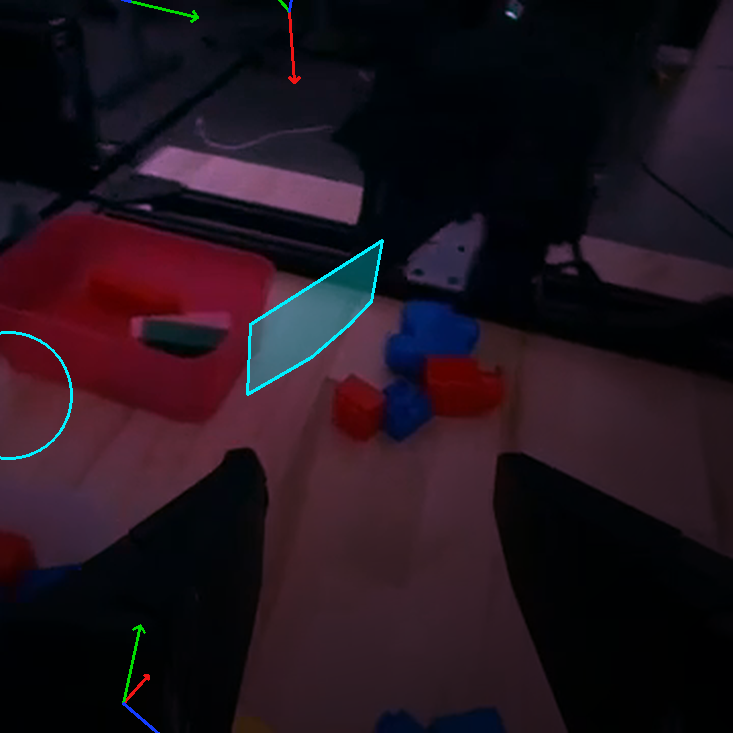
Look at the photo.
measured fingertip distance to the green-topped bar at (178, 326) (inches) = 16
